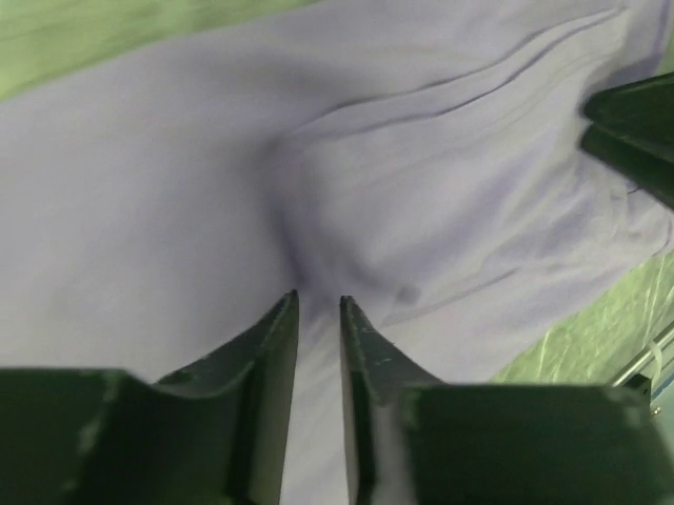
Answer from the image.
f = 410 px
**closest to cam between the point at (647, 323) and the point at (144, 277)?**
the point at (144, 277)

**closest to cam between the point at (438, 187) and the point at (85, 337)?**
the point at (85, 337)

**closest to cam between the point at (325, 381) and the point at (186, 318)?**
the point at (186, 318)

**what depth is the point at (376, 114) at
Write numbers in words.**
seventeen centimetres

**Report the point-to-point distance between the point at (144, 277) and the point at (325, 381). Write numbers in words.**
ten centimetres

